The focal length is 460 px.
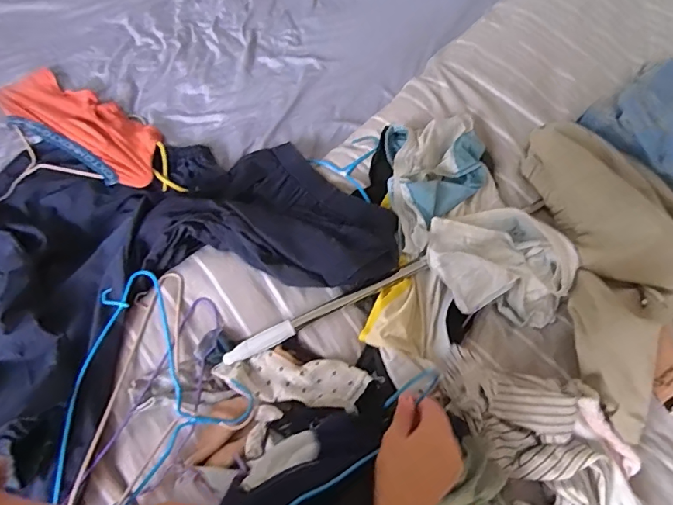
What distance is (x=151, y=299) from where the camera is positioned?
2.441 ft

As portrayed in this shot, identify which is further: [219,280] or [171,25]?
[171,25]

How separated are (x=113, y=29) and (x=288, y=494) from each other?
3.470ft

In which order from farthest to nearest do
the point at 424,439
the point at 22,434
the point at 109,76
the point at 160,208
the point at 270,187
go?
the point at 109,76 > the point at 270,187 > the point at 160,208 > the point at 22,434 > the point at 424,439

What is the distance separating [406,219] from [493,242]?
0.488ft

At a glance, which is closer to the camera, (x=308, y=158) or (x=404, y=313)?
(x=404, y=313)

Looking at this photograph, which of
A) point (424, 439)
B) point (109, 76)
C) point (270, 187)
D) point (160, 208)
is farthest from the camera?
point (109, 76)

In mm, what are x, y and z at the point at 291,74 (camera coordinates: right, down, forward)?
(-98, -386, 993)

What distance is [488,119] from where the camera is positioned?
86.2cm

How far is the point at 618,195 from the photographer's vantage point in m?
0.71

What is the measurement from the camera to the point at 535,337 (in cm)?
72.8

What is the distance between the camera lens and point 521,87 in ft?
2.92

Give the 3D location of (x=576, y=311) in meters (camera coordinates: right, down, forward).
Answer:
(0.349, 0.085, 0.662)

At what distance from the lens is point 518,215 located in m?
0.76

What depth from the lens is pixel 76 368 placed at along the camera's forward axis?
64.6 cm

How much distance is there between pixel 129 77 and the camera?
3.229 ft

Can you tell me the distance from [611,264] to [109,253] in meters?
0.78

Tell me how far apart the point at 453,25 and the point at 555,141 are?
1.435 feet

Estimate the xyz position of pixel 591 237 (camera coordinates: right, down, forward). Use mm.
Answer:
(412, -24, 731)

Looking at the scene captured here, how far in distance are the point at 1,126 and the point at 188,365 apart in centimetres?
62.1

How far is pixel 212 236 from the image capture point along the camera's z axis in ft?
2.50

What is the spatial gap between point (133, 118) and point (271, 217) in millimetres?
397

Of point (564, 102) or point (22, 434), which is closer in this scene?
point (22, 434)
